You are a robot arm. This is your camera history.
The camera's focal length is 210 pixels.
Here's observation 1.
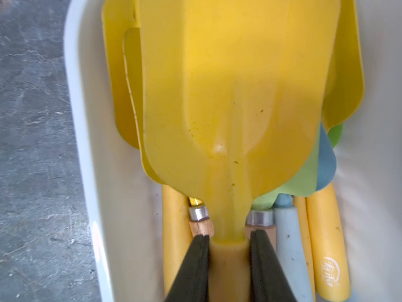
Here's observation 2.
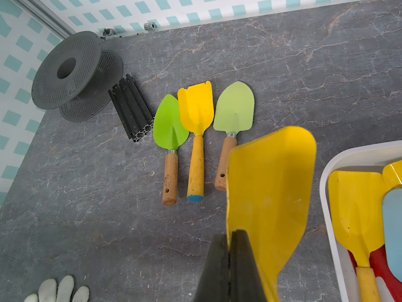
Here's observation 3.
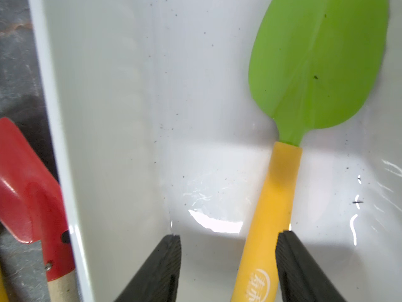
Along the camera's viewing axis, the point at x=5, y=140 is 17 cm out.
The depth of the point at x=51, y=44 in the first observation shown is 16 cm.
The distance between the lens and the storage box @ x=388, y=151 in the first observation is 11 cm.
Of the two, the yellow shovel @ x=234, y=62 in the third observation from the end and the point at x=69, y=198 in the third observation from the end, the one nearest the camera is the yellow shovel @ x=234, y=62 in the third observation from the end.
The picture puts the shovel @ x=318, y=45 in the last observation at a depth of 11 cm.
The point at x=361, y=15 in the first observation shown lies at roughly 10 cm from the camera.
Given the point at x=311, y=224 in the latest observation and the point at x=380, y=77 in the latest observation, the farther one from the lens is the point at x=311, y=224 in the latest observation.
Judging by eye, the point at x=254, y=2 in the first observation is 8 cm from the camera.
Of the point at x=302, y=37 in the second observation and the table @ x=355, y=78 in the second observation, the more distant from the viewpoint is the point at x=302, y=37 in the second observation.
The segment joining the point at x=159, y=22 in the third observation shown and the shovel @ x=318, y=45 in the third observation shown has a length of 10 cm.
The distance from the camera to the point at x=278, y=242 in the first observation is 13 cm.
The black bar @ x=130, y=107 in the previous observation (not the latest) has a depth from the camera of 46 cm.
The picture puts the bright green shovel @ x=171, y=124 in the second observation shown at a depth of 42 cm.
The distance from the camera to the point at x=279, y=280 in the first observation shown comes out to 7 cm.
